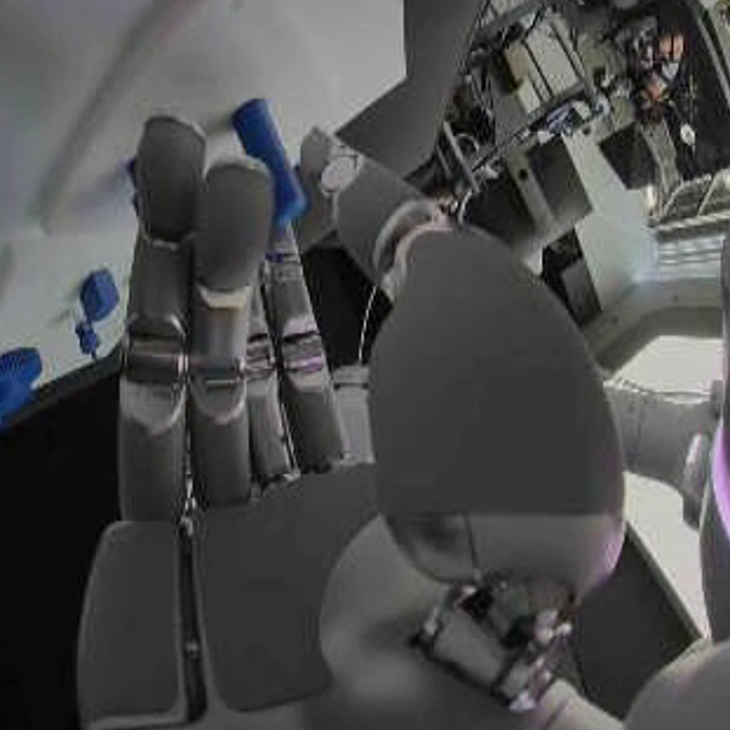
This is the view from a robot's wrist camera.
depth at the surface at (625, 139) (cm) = 198.6
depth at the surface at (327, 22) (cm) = 9.2
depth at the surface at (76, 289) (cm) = 13.3
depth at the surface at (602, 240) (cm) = 274.5
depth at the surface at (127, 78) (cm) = 5.9
